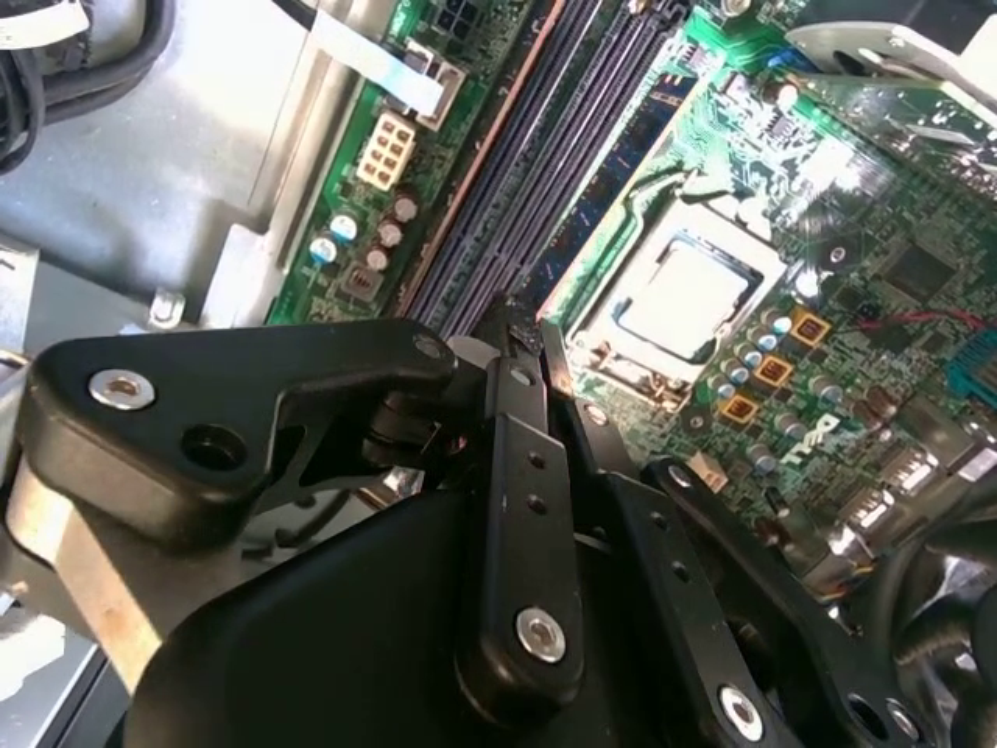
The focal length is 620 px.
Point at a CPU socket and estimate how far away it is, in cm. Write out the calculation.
Position in the image: (697, 273)
Edge pixels: (611, 380), (734, 223)
Apparent span = √((734 − 611)² + (380 − 223)²) = 199 px
Physical span ≈ 6.6 cm
Distance from the camera = focal length × physical span / apparent span = 620 × 6.6 / 199 = 20.6 cm
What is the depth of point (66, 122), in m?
0.190
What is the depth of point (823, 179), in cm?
19.0
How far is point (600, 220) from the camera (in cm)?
18.3
